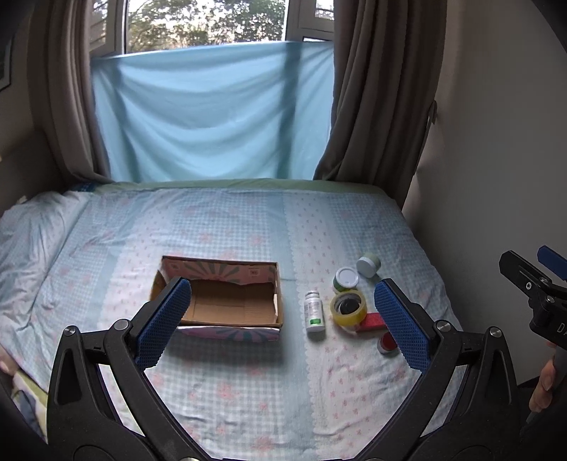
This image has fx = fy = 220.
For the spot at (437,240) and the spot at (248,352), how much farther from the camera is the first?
34.4 cm
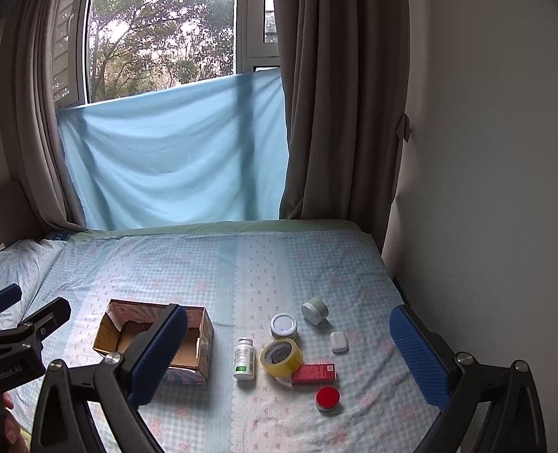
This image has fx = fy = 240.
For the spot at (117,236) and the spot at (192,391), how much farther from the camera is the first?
49.0 cm
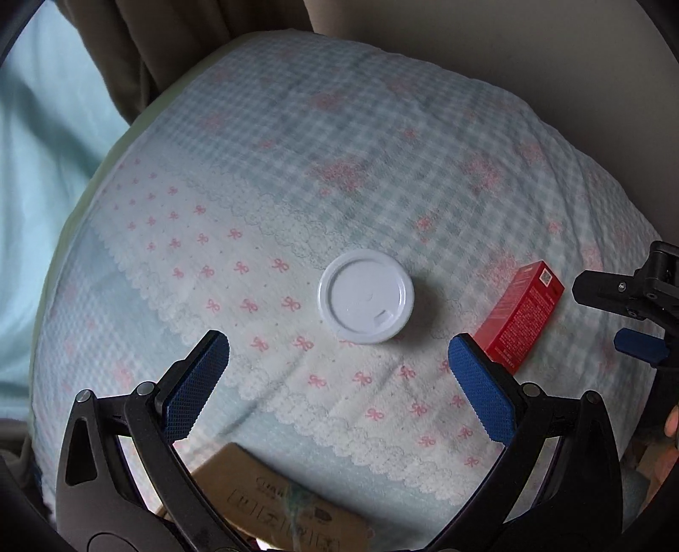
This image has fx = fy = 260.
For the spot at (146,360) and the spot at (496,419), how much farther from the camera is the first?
15.6 cm
